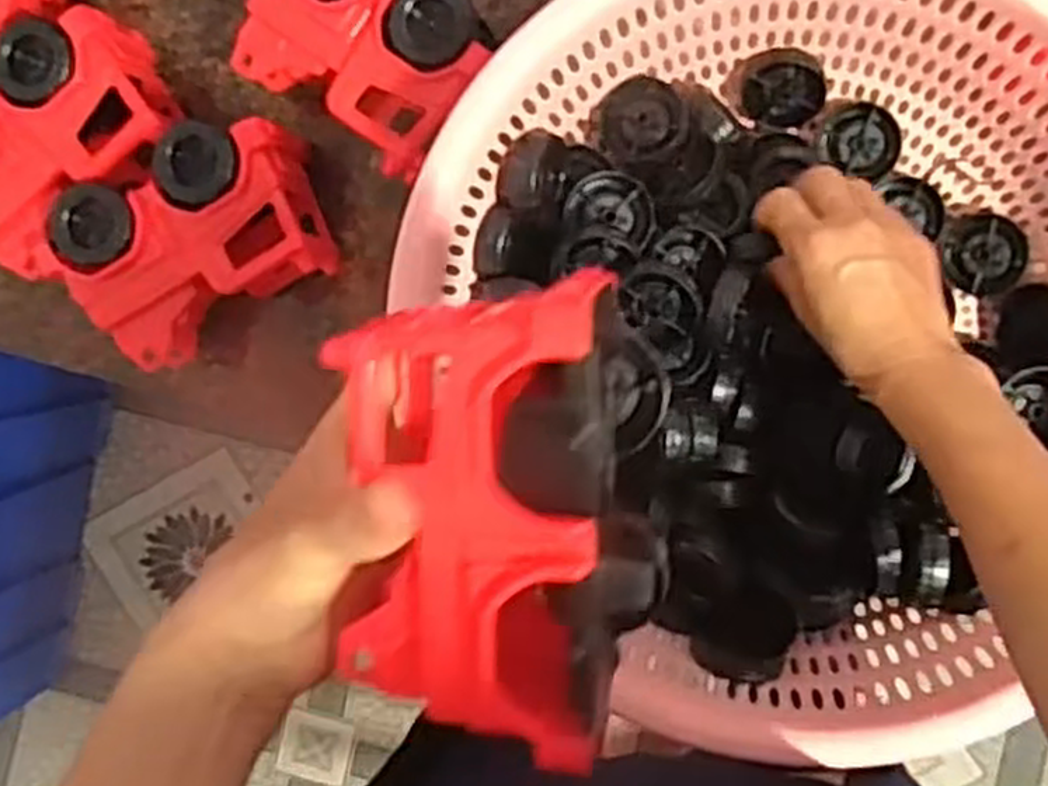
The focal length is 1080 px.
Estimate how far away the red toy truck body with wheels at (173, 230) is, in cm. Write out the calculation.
Edges: (68, 295), (303, 155)
Real size ≈ 16.1 cm
Size in the image = √((303 − 68)² + (295 − 155)²) = 274 px
Distance = focal length × real size ÷ size in the image = 1080 × 16.1 ÷ 274 = 63.5 cm
